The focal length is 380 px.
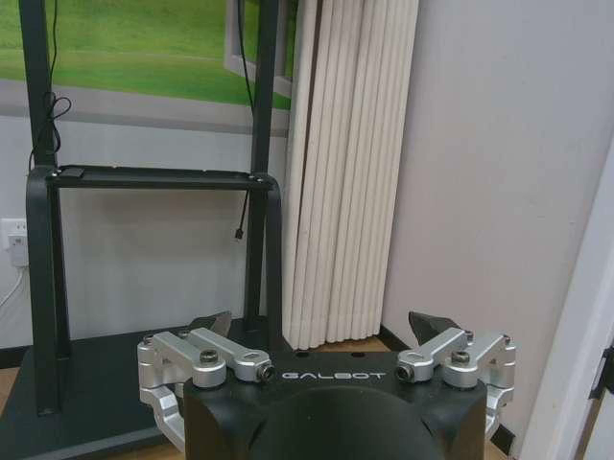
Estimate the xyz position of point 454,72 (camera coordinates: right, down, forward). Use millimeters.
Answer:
(416, -439, 1021)

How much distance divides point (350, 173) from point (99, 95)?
71.1cm

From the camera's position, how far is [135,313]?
114.0cm

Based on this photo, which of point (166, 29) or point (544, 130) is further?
point (166, 29)

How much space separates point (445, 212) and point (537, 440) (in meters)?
0.590

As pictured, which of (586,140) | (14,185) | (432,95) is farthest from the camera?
(432,95)

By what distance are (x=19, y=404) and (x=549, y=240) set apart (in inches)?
47.32

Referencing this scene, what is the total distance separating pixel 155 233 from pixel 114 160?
0.231 metres

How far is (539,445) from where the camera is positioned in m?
0.831

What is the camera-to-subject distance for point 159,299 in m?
1.158

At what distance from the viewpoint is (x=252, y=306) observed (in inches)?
45.76

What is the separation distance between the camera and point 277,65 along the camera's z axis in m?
1.105

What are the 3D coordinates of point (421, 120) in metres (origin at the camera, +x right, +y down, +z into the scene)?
(0.363, -0.342, 1.139)

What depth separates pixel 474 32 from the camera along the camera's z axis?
0.960 metres

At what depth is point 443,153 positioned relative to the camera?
3.504 feet

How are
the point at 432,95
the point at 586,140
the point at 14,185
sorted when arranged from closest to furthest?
the point at 586,140 < the point at 14,185 < the point at 432,95

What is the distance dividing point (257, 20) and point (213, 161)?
0.415 m

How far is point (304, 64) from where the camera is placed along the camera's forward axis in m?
1.012

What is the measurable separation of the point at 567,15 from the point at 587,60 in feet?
0.366

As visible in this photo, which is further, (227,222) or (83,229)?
(227,222)

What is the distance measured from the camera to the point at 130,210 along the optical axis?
105.6 centimetres

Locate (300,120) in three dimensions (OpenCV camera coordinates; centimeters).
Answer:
(-0.5, -31.3, 104.8)
